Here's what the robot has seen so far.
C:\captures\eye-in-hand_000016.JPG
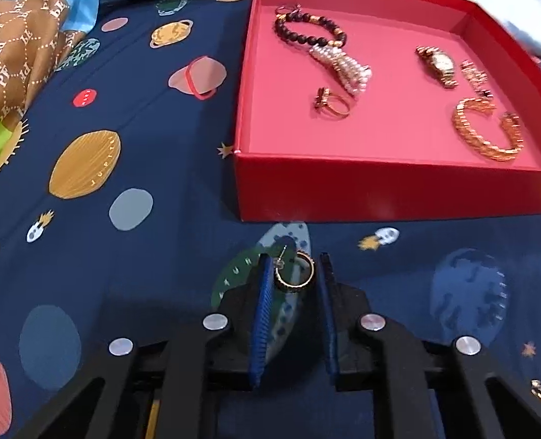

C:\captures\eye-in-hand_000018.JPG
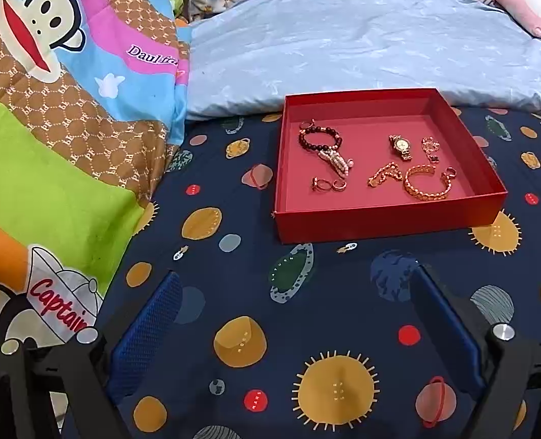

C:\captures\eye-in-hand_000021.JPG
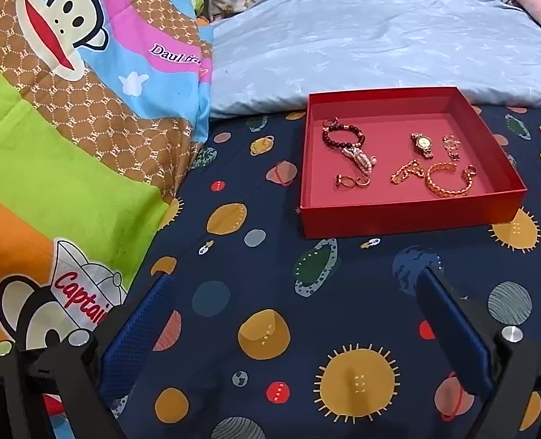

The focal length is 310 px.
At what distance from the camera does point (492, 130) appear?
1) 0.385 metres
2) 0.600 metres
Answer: 1) 0.385 metres
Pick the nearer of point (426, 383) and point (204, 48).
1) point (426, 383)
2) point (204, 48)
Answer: 1) point (426, 383)
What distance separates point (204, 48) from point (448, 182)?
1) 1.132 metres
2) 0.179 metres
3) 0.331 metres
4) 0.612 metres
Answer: 4) 0.612 metres
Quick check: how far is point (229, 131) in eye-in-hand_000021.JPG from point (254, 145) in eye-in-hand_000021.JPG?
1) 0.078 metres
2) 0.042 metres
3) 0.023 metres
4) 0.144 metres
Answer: 1) 0.078 metres
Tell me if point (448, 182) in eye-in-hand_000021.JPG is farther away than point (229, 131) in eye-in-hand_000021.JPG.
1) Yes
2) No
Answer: 2) No
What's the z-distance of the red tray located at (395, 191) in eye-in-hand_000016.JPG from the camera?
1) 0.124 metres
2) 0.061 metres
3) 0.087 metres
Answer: 1) 0.124 metres
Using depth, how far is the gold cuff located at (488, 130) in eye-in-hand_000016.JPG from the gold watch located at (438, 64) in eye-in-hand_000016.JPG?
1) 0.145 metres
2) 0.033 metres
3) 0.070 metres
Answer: 3) 0.070 metres
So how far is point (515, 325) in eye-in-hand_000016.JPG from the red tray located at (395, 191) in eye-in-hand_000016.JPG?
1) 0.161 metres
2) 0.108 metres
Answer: 2) 0.108 metres
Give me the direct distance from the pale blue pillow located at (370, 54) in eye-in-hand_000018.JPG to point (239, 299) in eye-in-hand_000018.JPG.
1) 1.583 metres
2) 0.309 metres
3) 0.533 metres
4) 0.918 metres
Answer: 3) 0.533 metres
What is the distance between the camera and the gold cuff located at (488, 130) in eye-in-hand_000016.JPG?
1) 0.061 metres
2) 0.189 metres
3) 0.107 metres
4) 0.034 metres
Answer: 2) 0.189 metres
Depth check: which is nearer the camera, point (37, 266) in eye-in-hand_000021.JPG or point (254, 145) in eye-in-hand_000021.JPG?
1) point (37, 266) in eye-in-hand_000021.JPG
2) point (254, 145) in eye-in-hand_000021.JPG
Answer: 1) point (37, 266) in eye-in-hand_000021.JPG
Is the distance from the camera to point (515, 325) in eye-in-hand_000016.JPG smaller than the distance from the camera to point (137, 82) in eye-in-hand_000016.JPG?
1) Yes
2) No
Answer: 1) Yes
